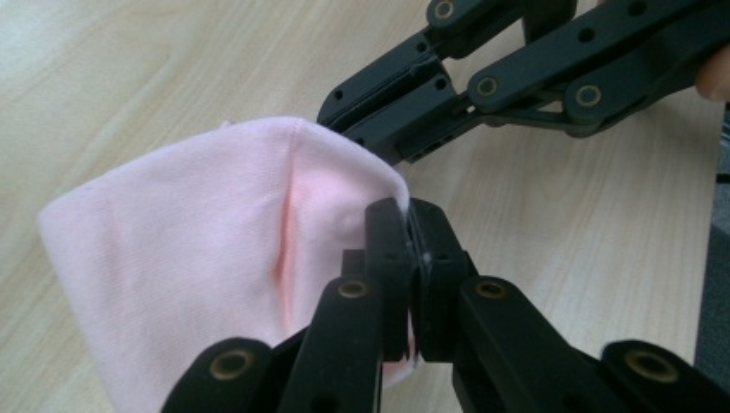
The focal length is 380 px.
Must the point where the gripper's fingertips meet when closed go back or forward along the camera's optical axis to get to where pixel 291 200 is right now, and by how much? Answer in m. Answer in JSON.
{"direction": "back", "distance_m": 0.018}

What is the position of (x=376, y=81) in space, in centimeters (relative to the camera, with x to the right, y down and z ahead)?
(0.3, -3.5, 10.6)

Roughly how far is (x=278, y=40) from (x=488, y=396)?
14.9 centimetres

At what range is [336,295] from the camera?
0.066 metres

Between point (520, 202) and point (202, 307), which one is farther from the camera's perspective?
point (520, 202)

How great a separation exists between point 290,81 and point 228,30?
34mm

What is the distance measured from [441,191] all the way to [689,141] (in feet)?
0.462

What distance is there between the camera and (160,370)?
0.273ft

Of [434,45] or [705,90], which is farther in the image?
[434,45]

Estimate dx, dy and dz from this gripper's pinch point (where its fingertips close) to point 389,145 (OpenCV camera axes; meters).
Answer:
(-0.003, -0.025, -0.009)

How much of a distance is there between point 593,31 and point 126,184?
0.112m

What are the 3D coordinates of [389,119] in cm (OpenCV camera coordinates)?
(0.7, -2.4, 10.4)

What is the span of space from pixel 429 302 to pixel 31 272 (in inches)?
4.80

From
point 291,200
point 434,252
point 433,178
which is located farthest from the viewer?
point 433,178

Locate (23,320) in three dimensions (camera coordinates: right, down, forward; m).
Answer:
(-0.101, 0.034, 0.110)

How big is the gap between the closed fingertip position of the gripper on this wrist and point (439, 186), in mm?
43

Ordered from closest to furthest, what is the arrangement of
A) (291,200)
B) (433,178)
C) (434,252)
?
(434,252)
(291,200)
(433,178)

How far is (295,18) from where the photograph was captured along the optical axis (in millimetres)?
161

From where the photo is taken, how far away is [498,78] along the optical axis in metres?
0.092

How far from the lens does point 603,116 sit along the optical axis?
0.276 ft

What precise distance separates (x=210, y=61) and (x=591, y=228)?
0.171m

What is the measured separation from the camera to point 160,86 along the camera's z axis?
140 mm

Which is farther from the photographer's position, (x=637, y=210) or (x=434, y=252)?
(x=637, y=210)

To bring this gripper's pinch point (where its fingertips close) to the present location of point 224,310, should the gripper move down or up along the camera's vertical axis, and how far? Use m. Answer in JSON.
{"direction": "down", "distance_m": 0.018}

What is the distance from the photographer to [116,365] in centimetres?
8.1

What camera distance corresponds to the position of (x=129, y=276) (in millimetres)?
84

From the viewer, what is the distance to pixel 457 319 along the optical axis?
0.235 ft
